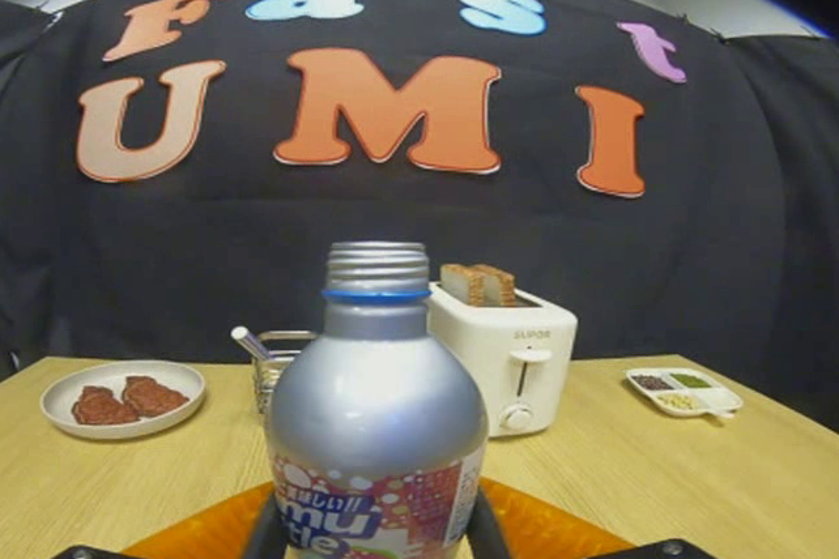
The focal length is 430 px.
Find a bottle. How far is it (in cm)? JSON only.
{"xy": [379, 409], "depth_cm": 9.4}
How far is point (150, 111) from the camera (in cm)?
55.3
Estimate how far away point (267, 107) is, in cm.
56.2
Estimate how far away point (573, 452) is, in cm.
37.6
